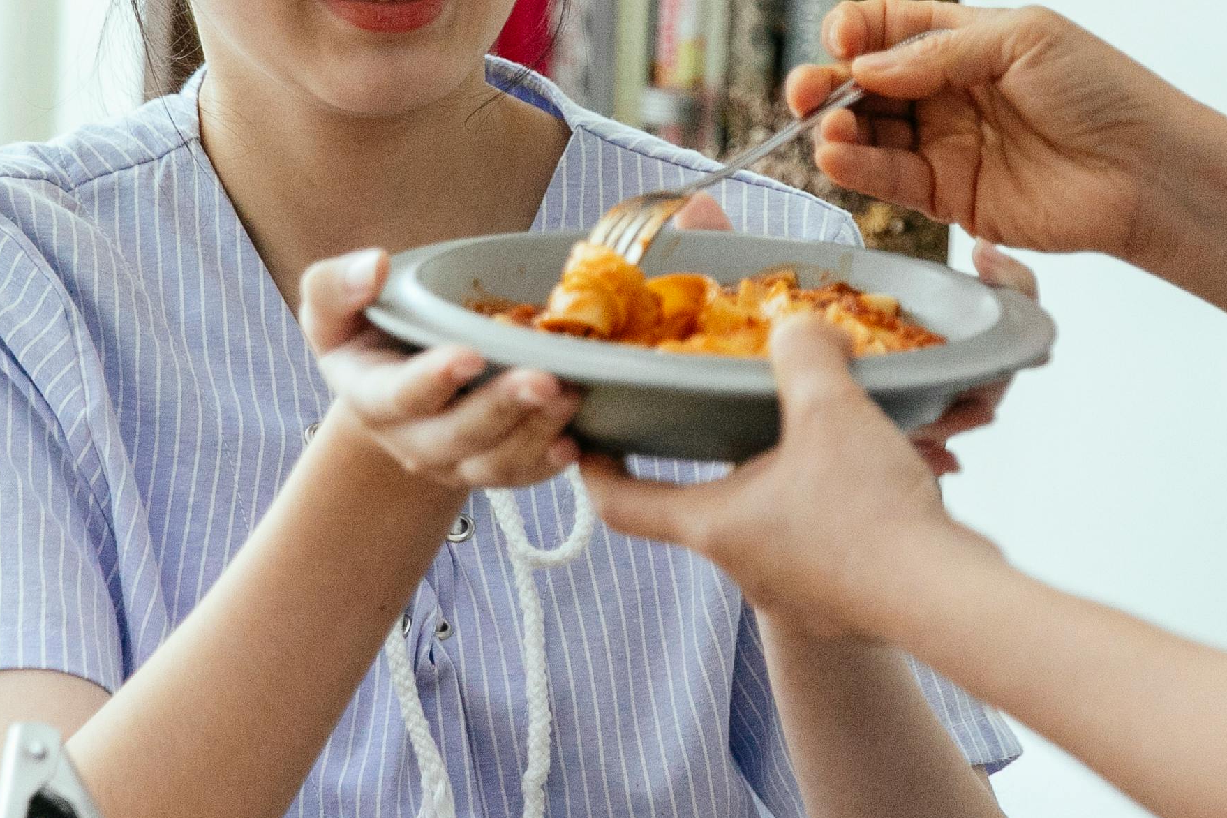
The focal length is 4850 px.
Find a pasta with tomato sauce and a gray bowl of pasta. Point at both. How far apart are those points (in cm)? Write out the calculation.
Pasta with tomato sauce: at (705, 310), depth ~ 152.6 cm
Gray bowl of pasta: at (709, 380), depth ~ 140.0 cm
Gap across the image ~ 1.5 cm
Depth gap = 152.6 - 140.0 = 12.6 cm
Straight-line distance = sqrt(gap across the image**2 + depth gap**2) = sqrt(1.5**2 + 12.6**2) = 12.7 cm
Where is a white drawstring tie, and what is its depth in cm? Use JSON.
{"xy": [540, 725], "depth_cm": 173.9}
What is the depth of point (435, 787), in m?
1.72
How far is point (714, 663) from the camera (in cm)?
177.6
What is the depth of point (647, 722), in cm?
176.5
